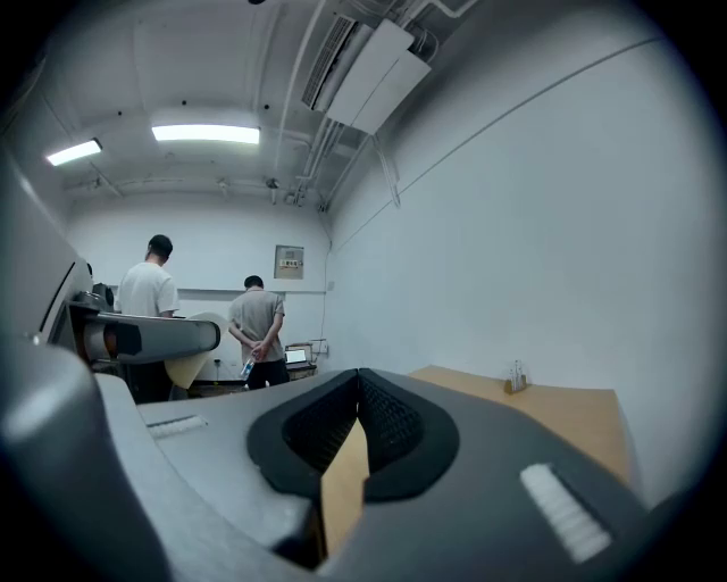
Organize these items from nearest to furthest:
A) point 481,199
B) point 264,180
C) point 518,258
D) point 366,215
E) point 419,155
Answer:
point 518,258 → point 481,199 → point 419,155 → point 366,215 → point 264,180

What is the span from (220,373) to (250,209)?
2.404 meters

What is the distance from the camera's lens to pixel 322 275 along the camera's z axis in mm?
2601

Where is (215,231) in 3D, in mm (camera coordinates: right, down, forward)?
(-2086, -809, 1927)

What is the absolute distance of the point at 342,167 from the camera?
2016 mm

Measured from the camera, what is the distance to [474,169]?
29.49 inches

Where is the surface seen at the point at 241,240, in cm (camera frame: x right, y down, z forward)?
(-172.7, -68.4, 210.7)

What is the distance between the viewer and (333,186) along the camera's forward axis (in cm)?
235.4

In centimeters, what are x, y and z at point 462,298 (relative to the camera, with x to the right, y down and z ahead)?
(54.7, 5.4, 86.2)

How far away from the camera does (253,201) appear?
2.207 meters

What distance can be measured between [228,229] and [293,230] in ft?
3.149

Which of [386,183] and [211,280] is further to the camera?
[211,280]

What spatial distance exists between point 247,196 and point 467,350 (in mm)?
3217

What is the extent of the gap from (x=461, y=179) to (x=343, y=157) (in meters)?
1.658

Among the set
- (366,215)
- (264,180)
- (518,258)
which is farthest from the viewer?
(264,180)

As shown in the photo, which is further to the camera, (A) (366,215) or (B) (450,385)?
(A) (366,215)

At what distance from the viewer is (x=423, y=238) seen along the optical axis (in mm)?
1111

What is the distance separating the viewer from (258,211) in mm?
2234

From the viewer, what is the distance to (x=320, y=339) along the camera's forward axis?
2498 mm

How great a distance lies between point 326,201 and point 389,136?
1.413 meters

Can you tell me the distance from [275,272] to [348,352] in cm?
150.7

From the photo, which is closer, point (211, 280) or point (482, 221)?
point (482, 221)

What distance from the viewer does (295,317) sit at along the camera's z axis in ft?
7.822
